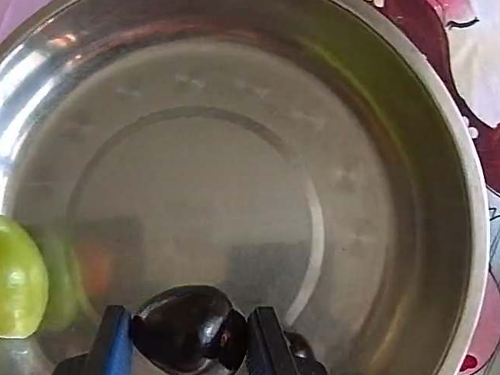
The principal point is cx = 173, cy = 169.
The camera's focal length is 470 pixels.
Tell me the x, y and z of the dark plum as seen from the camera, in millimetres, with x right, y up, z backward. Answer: [2, -32, -107]
